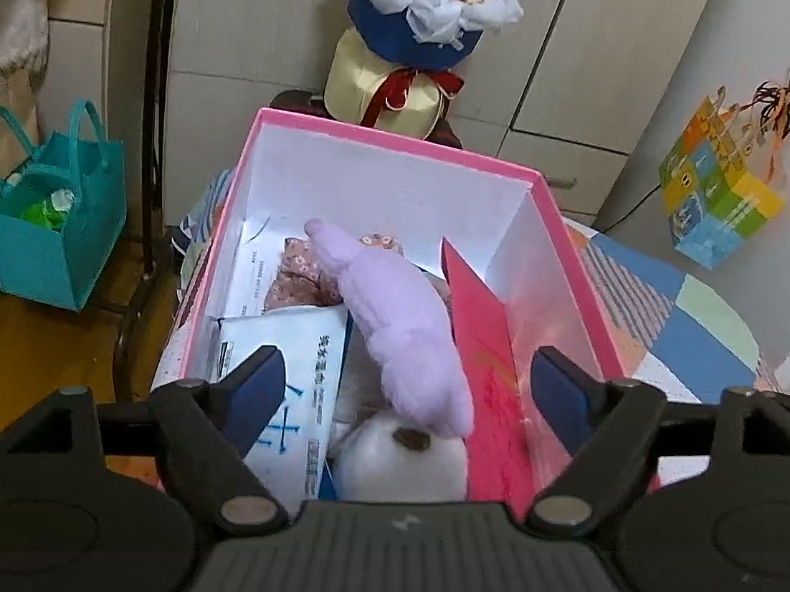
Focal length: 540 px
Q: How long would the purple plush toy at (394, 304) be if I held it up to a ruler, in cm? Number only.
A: 10.1
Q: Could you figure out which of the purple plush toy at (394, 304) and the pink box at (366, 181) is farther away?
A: pink box
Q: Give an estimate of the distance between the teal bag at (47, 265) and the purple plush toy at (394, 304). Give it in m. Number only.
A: 0.765
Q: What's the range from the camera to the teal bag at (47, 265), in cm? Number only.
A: 73.9
